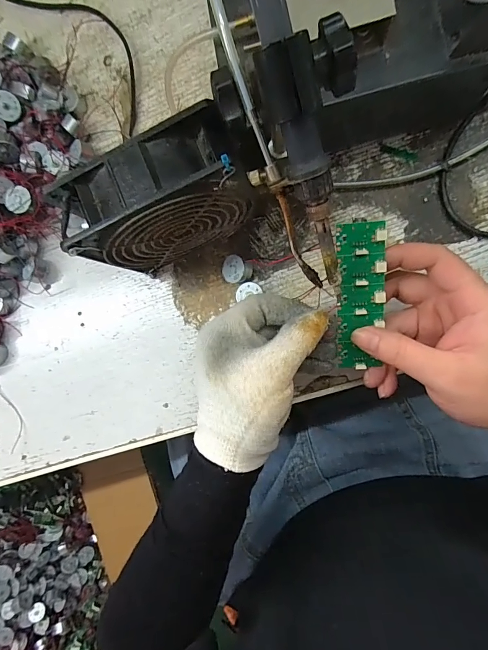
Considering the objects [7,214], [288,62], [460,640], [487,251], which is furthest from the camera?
[7,214]

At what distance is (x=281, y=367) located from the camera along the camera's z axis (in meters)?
0.21

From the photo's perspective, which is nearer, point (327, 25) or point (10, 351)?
point (327, 25)

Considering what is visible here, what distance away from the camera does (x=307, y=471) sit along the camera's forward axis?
386 mm

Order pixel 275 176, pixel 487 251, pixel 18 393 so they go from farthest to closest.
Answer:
1. pixel 18 393
2. pixel 487 251
3. pixel 275 176

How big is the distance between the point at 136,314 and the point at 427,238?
26.3 centimetres

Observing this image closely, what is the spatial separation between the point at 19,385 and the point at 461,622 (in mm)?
412

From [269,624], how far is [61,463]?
0.23 m

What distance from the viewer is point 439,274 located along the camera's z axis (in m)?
0.22

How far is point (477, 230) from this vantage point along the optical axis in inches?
10.91

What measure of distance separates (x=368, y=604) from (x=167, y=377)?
0.25m

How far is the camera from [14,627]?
1.623 ft

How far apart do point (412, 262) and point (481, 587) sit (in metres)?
0.24

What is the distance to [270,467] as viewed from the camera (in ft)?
1.38

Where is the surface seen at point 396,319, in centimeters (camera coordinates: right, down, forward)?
(10.9, -0.4, 25.3)

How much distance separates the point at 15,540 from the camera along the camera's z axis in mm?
514

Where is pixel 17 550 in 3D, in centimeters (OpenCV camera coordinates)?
(-33.2, 33.1, 51.6)

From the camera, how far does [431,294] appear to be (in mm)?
236

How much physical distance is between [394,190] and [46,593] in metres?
0.69

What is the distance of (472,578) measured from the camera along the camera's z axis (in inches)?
10.50

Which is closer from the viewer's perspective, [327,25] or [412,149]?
[327,25]

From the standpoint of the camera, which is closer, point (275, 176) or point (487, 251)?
point (275, 176)

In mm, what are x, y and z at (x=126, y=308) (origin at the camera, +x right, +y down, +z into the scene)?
(-112, -16, 334)
